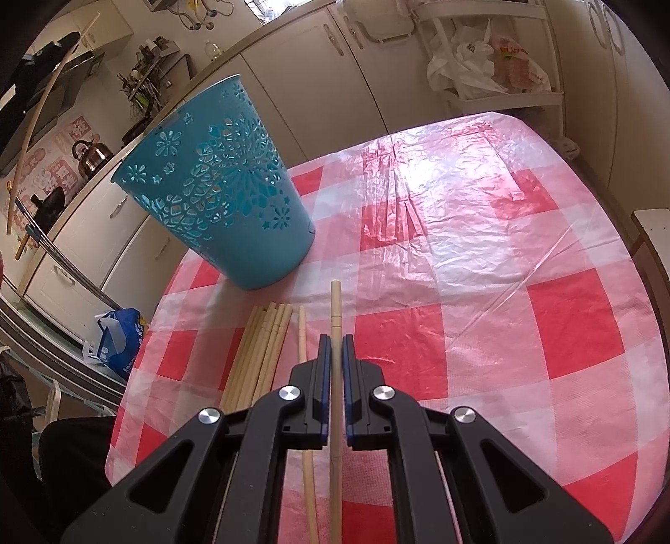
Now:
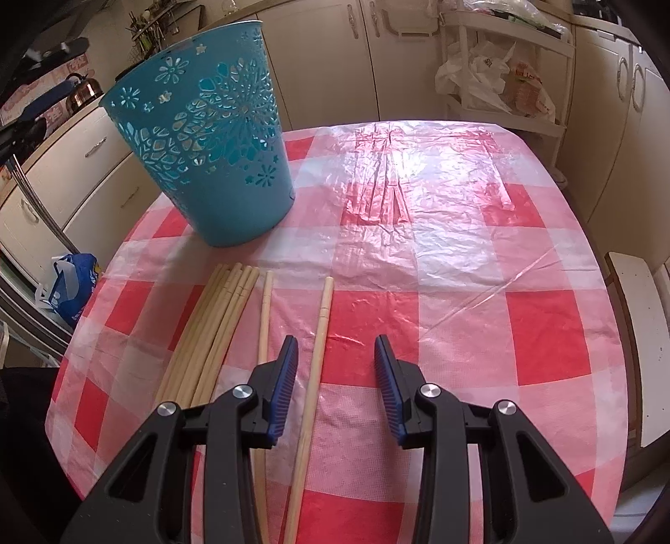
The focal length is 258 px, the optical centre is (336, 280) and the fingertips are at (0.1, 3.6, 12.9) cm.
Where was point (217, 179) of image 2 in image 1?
[236, 231]
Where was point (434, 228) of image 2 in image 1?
[448, 235]
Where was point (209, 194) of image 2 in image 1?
[232, 245]
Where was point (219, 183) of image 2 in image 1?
[239, 233]
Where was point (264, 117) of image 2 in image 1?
[266, 165]
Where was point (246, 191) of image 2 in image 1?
[266, 236]
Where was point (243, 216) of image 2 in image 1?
[268, 258]
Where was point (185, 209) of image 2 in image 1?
[214, 261]
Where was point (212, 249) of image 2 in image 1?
[247, 293]
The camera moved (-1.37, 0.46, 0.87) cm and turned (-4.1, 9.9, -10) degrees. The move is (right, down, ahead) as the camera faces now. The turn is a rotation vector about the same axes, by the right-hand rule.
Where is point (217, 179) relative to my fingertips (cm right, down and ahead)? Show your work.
In image 1: (236, 231)
Lens distortion: too large to triangulate
Depth by eye ≈ 14.7 cm
Right of the camera ≈ -7.9 cm
Down from the camera ≈ -6.6 cm
From the fingertips = (right, down, depth) - fingertips = (-7.9, -6.6, 14.7) - (0.1, 3.6, 12.9) = (-8.0, -10.2, 1.8) cm
Between the fingers? no
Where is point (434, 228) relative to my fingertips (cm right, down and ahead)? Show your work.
In image 1: (448, 235)
Lens distortion: too large to triangulate
Depth by eye ≈ 17.0 cm
Right of the camera ≈ 6.9 cm
Down from the camera ≈ -3.7 cm
From the fingertips = (right, down, depth) - fingertips = (6.9, -3.7, 17.0) - (0.1, 3.6, 12.9) = (6.8, -7.3, 4.1) cm
Between the fingers? no
